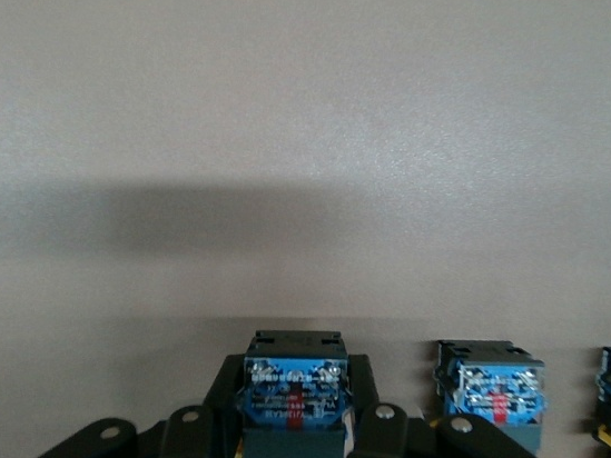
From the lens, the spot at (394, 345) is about 7.3 in away.
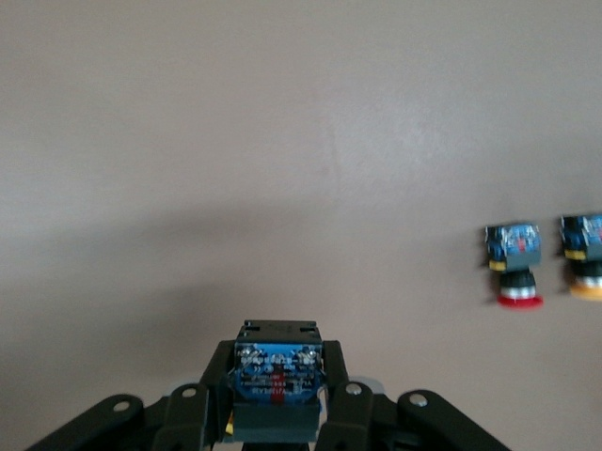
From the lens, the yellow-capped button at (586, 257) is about 12.7 in away.
